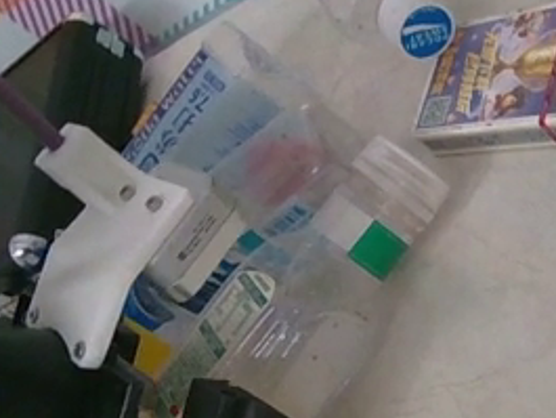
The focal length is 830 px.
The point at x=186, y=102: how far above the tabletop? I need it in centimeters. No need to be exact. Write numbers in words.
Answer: six centimetres
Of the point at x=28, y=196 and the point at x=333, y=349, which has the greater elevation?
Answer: the point at x=28, y=196
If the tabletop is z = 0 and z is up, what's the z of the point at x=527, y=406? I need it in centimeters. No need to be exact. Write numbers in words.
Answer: zero centimetres
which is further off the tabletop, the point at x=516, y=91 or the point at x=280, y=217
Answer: the point at x=280, y=217
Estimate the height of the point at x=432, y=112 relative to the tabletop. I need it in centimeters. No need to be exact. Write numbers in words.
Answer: two centimetres
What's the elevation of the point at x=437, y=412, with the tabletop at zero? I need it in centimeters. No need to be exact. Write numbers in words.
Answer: zero centimetres
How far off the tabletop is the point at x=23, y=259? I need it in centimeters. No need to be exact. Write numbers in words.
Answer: six centimetres
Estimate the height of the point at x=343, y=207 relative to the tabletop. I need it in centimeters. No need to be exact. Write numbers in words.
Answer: five centimetres
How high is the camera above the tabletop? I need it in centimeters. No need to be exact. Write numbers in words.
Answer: twenty-five centimetres
